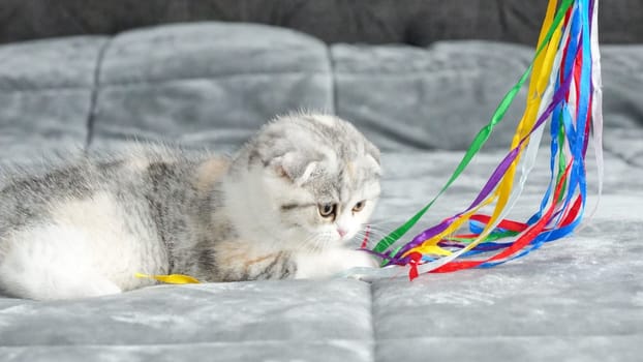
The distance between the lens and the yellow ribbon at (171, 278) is 0.847 metres.
